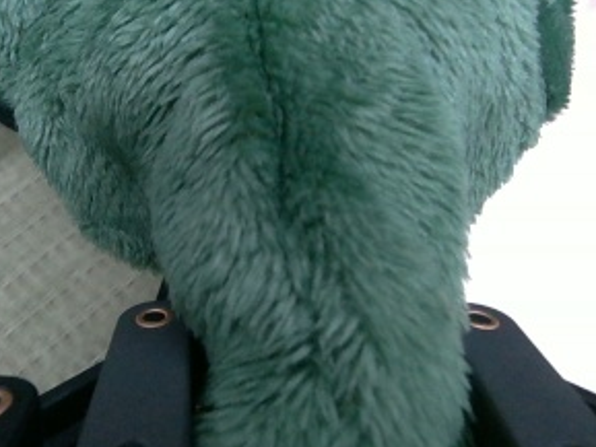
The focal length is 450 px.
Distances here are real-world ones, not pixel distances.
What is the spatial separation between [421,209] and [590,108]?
348 millimetres

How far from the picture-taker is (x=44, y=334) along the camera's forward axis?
24.8cm

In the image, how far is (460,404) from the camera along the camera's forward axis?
6.6 cm

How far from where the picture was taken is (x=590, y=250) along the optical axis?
303 millimetres

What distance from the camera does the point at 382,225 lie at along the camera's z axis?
0.216 feet

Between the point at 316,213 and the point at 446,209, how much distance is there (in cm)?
2.0

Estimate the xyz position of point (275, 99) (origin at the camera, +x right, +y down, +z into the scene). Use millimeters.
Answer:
(-4, -19, 68)

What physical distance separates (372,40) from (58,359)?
0.825ft

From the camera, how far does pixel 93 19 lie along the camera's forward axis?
0.236 ft

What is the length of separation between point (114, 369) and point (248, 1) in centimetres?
6.0

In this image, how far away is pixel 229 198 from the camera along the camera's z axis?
0.217ft

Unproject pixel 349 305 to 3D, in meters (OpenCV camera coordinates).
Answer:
(0.007, 0.011, 0.063)

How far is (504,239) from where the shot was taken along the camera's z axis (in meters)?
0.302

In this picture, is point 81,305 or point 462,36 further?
point 81,305

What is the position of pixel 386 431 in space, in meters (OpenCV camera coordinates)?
(0.011, 0.027, 0.060)

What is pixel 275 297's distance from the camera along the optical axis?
0.208 feet

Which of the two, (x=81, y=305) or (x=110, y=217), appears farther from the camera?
(x=81, y=305)

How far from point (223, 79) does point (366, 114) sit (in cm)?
2.2

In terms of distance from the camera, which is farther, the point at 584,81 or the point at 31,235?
the point at 584,81

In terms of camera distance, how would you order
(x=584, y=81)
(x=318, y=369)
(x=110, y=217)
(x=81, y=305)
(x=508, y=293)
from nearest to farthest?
(x=318, y=369)
(x=110, y=217)
(x=81, y=305)
(x=508, y=293)
(x=584, y=81)

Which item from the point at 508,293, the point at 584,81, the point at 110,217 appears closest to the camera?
the point at 110,217

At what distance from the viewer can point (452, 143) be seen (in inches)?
2.85
